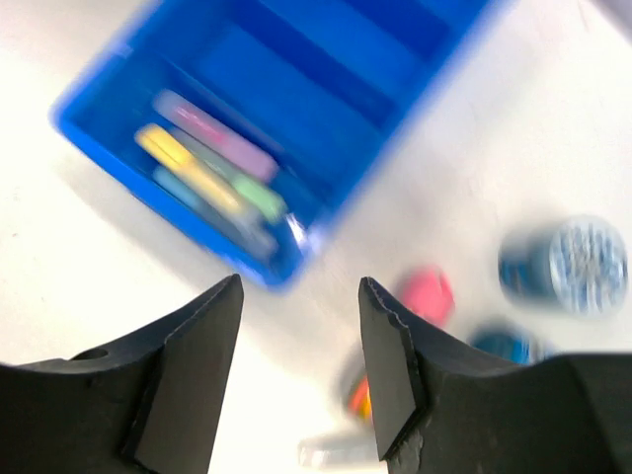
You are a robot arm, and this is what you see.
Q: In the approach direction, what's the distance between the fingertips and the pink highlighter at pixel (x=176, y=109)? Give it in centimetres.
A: 20.7 centimeters
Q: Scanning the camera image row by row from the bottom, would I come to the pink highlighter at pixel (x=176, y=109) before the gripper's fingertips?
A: no
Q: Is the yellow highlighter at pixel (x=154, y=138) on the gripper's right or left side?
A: left
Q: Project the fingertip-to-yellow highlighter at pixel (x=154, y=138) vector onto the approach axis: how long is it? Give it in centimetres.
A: 17.3 centimeters
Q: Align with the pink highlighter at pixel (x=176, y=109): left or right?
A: left
